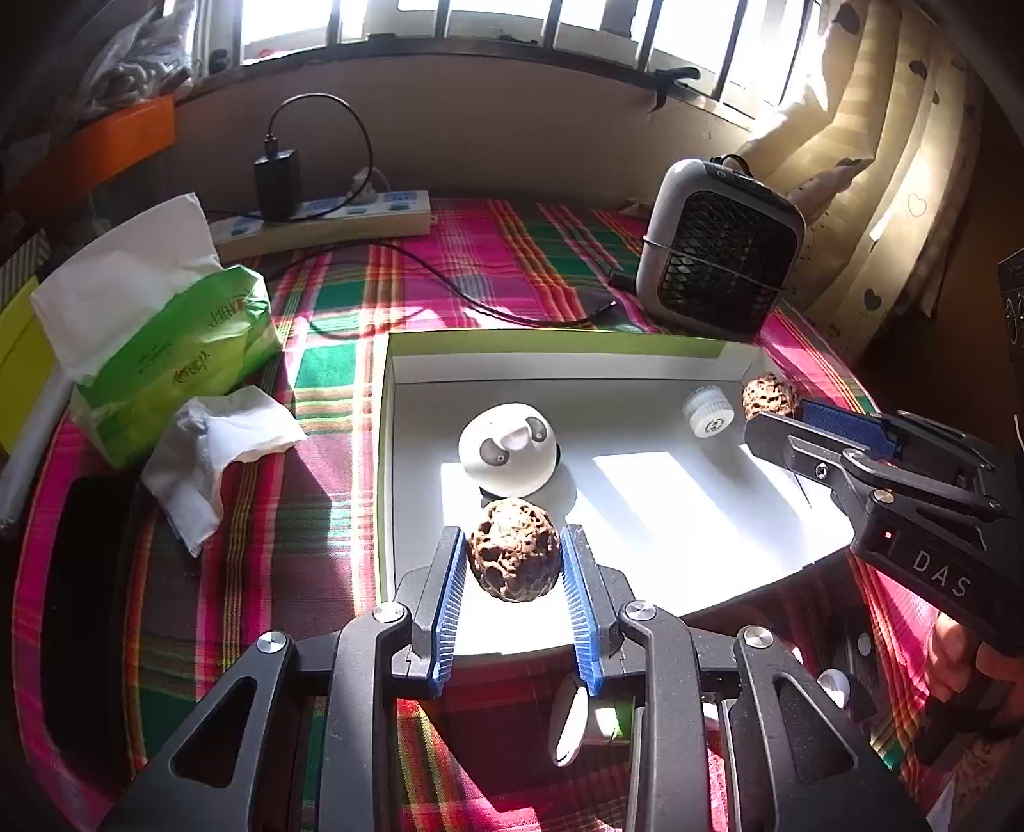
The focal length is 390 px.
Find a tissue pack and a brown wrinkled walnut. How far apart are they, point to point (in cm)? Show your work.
Tissue pack: at (215, 330), depth: about 16.6 cm
Brown wrinkled walnut: at (513, 550), depth: about 10.5 cm
Gap across the image: about 18.5 cm
Depth gap = 16.6 - 10.5 = 6.1 cm
Distance = sqrt(gap across the image^2 + depth gap^2) = sqrt(18.5^2 + 6.1^2) = 19.5 cm
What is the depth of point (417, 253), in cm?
30.3
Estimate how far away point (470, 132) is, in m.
0.388
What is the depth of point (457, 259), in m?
0.302
